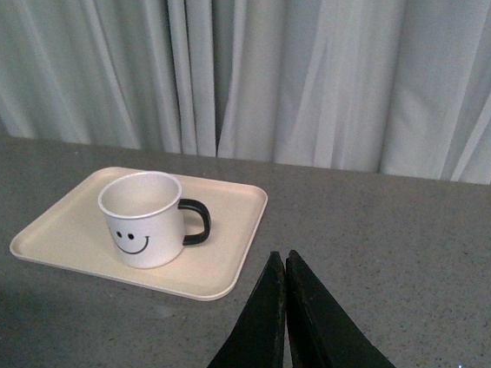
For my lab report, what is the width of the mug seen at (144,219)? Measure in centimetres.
9.9 cm
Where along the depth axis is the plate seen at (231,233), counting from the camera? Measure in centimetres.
48.4 cm
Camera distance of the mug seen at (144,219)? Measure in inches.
14.7 in
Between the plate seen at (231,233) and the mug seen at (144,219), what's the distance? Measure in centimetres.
14.3 cm
